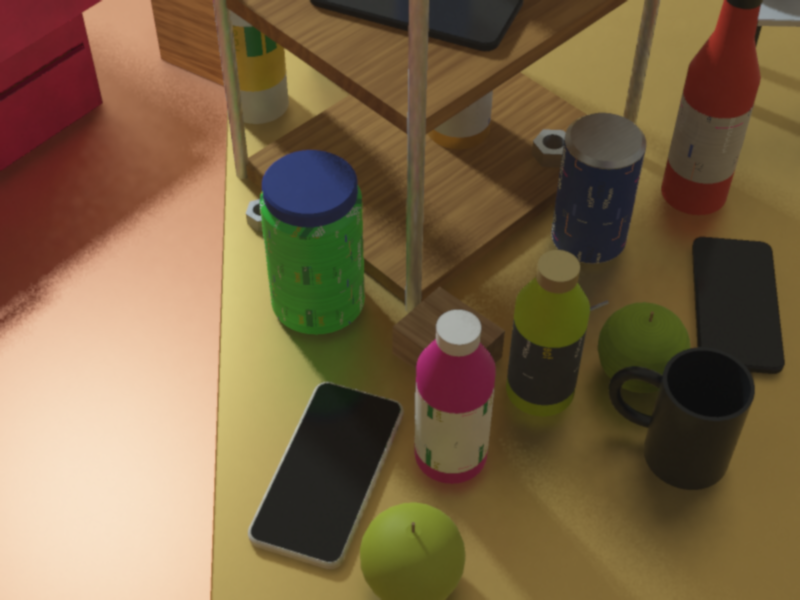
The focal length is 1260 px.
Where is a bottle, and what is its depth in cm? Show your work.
Pixel: (548, 337)
Opposite edges: (512, 328), (584, 337)
Span in pixels = sqrt((584 - 512)^2 + (337 - 328)^2) = 73 px
Actual span ≈ 5.4 cm
Depth = focal length * actual span / span in pixels = 1260 * 5.4 / 73 = 93.2 cm
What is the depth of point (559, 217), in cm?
107.4
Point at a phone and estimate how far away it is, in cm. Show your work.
Pixel: (738, 301)
Opposite edges: (695, 307), (778, 303)
Span in pixels = sqrt((778 - 695)^2 + (307 - 303)^2) = 83 px
Actual span ≈ 7.0 cm
Depth = focal length * actual span / span in pixels = 1260 * 7.0 / 83 = 106.3 cm
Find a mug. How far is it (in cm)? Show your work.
Pixel: (681, 432)
Opposite edges: (645, 439), (751, 377)
Span in pixels = sqrt((751 - 645)^2 + (439 - 377)^2) = 123 px
Actual span ≈ 9.4 cm
Depth = focal length * actual span / span in pixels = 1260 * 9.4 / 123 = 96.3 cm
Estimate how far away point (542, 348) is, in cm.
92.5
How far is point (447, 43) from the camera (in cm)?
96.2
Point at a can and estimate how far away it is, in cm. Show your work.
Pixel: (597, 186)
Opposite edges: (559, 180), (635, 195)
Span in pixels = sqrt((635 - 559)^2 + (195 - 180)^2) = 77 px
Actual span ≈ 6.4 cm
Depth = focal length * actual span / span in pixels = 1260 * 6.4 / 77 = 104.7 cm
